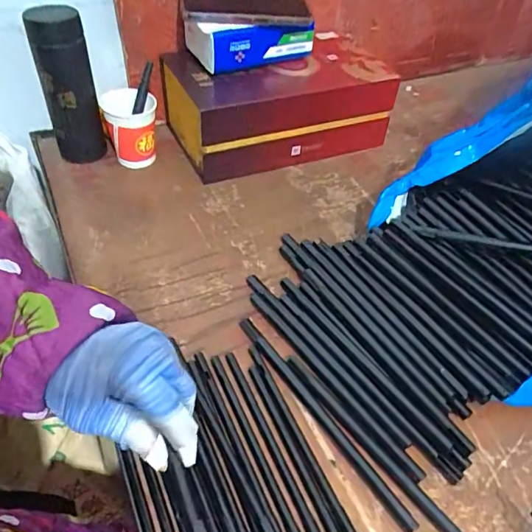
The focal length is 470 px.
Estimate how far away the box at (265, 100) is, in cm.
69.1
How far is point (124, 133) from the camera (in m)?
0.600
